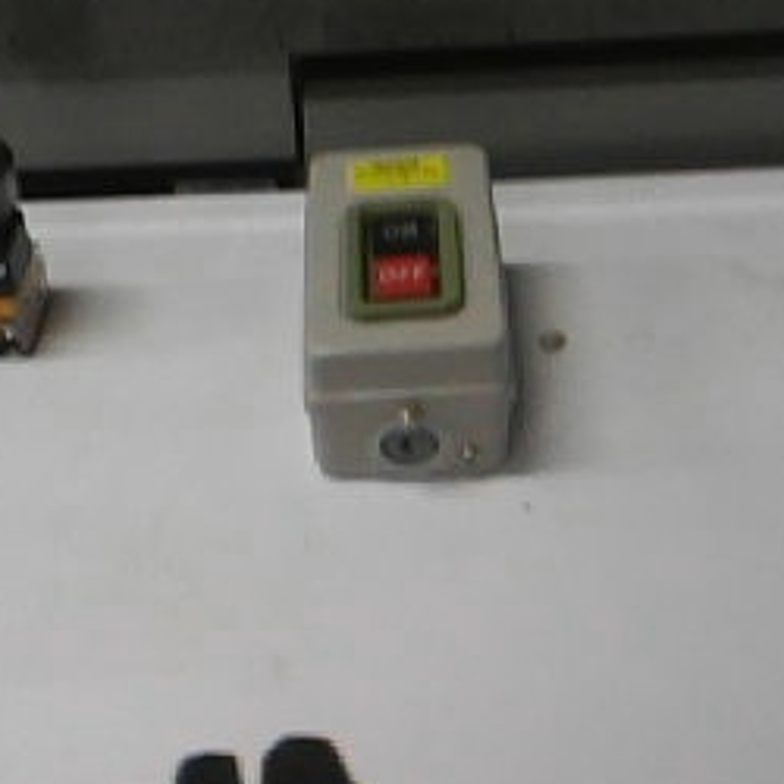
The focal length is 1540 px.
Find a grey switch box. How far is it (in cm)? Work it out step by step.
Location: (412, 387)
Edge pixels: (305, 312), (506, 312)
Size in pixels = 506 - 305 = 201 px
Actual size ≈ 5.7 cm
Depth = focal length · actual size / size in pixels = 1540 · 5.7 / 201 = 43.7 cm
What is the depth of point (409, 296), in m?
0.443
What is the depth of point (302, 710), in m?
0.401
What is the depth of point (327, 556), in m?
0.442
